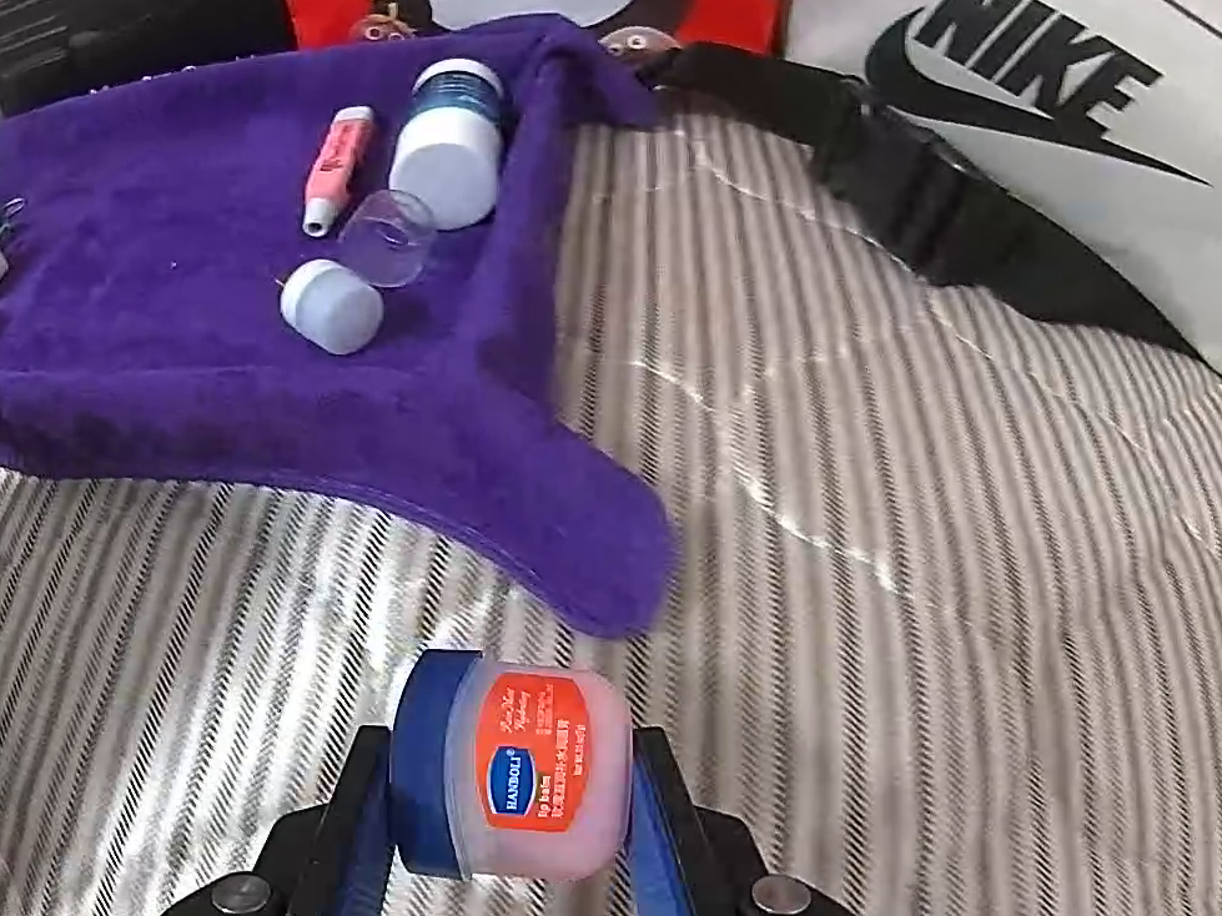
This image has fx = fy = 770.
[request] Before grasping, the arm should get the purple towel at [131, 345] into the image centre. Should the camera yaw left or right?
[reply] left
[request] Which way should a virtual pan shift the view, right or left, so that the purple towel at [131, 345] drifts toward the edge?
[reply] right
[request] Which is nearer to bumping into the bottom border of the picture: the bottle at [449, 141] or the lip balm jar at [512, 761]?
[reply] the lip balm jar
